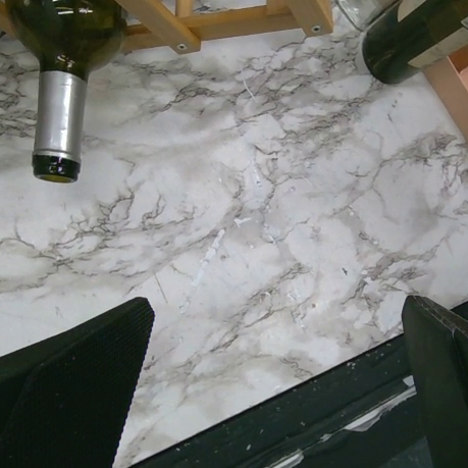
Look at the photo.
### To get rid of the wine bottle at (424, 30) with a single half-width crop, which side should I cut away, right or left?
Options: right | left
right

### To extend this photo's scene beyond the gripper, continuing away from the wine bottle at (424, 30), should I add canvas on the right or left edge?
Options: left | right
left

